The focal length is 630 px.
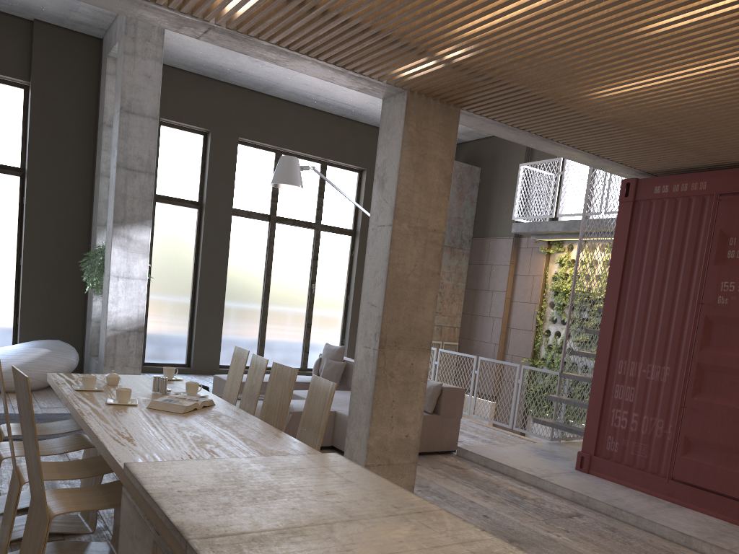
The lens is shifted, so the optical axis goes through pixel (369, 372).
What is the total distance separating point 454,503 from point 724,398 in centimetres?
258

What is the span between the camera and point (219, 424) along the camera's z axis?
3658 mm

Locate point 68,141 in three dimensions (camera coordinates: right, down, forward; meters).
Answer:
(-4.51, -3.46, 9.50)

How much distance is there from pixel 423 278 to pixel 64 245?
699 centimetres

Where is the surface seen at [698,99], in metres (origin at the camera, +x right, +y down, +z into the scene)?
(2.22, -1.84, 4.27)

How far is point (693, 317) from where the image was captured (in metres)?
5.89

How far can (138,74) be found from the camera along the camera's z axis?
8.34m

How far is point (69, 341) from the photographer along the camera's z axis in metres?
9.95

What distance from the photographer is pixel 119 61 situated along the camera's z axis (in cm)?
841

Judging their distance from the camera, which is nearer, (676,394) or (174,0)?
(174,0)

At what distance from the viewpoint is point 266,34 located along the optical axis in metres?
3.97

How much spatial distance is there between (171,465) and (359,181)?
1110 cm

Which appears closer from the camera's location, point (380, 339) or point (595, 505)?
point (380, 339)

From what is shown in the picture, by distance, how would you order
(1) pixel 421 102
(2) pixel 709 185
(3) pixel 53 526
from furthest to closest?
(2) pixel 709 185, (1) pixel 421 102, (3) pixel 53 526

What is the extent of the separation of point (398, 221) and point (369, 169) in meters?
8.41

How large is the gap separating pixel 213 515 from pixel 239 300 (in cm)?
1013

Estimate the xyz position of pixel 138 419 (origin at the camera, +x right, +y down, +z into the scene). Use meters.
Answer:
(-1.30, 0.27, 3.56)

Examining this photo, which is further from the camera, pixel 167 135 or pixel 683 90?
pixel 167 135

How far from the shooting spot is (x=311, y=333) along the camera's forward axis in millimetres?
12828

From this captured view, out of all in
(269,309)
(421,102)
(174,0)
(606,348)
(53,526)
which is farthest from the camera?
(269,309)

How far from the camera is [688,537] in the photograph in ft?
16.6

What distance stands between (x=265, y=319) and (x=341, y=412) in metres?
5.75

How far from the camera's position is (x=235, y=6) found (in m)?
3.61
